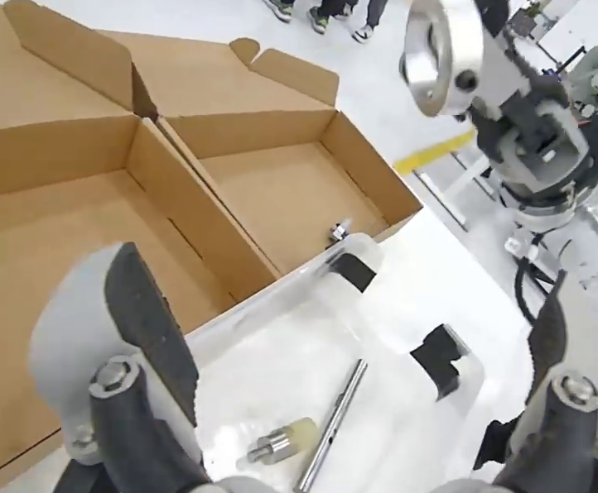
Of the point at (373, 191) and the point at (302, 26), the camera is closer to the point at (373, 191).
Of the point at (214, 186) and the point at (470, 289), the camera is closer to the point at (214, 186).
Of the point at (320, 92) and the point at (296, 40), the camera is closer to the point at (320, 92).
The estimated depth of the point at (140, 60) from the camera is 55.2 cm.
